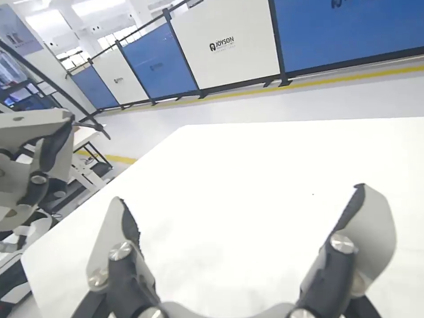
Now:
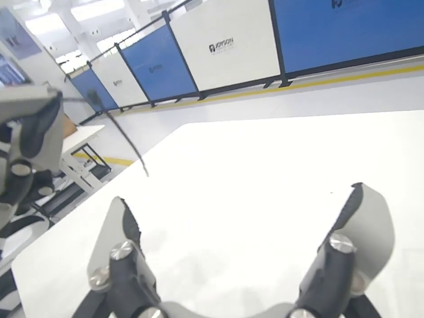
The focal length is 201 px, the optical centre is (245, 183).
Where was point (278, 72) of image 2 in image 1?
[277, 71]
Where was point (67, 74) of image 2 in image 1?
[68, 71]
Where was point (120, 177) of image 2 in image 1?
[121, 177]
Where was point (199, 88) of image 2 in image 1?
[200, 87]
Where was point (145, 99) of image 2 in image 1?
[146, 97]
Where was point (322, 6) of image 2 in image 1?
[322, 5]
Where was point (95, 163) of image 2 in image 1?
[96, 161]
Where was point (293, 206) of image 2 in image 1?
[281, 207]
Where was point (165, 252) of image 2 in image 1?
[163, 249]
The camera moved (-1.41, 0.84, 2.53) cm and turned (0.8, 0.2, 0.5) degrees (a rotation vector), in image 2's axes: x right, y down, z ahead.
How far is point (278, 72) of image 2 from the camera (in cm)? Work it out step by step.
Same point in image 1: (277, 71)
Lens distortion: small
Without the rotation = (277, 71) rotated by (-0.8, -0.2, -0.5) degrees = (275, 74)
Parallax in x = 275 - 278 = -3 px, too small to triangulate
Depth ≈ 209.1 cm
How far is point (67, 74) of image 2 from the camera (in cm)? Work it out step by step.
Same point in image 1: (68, 71)
Lens distortion: small
Without the rotation = (68, 71) rotated by (-0.8, -0.2, -0.5) degrees = (67, 76)
Parallax in y = 76 - 74 = 2 px, too small to triangulate
Depth ≈ 361.8 cm
